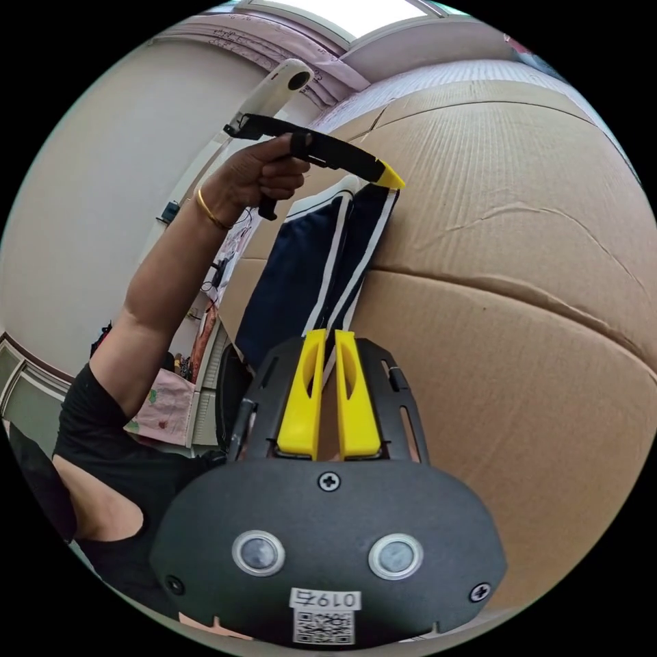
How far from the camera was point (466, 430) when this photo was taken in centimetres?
16.4

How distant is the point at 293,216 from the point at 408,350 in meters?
0.520

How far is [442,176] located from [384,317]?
12.46 inches

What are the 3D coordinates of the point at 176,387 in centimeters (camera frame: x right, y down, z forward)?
(-145.3, 51.9, 145.9)

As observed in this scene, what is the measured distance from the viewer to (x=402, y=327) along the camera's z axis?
26.1 centimetres

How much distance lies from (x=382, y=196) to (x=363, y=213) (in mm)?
50

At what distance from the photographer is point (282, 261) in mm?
521

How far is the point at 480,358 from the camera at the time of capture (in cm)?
17.6

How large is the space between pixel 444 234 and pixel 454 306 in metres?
0.124

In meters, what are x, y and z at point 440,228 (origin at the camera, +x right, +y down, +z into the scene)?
(0.179, -0.167, 0.248)

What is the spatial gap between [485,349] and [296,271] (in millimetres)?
413

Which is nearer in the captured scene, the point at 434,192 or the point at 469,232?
the point at 469,232

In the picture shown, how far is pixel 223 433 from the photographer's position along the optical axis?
780 millimetres

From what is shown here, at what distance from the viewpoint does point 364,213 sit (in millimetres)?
320

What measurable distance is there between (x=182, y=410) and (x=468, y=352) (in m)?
2.281

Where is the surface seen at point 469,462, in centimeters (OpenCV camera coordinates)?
(15.7, 14.3, 14.7)

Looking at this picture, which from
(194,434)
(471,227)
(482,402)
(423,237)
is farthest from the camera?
(194,434)

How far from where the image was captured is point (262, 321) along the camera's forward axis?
0.527 m

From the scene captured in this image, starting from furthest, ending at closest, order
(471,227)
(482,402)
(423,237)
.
(423,237) > (471,227) > (482,402)

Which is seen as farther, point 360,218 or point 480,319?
point 360,218

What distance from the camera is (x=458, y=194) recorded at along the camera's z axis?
0.757 ft

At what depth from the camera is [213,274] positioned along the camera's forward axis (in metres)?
1.560
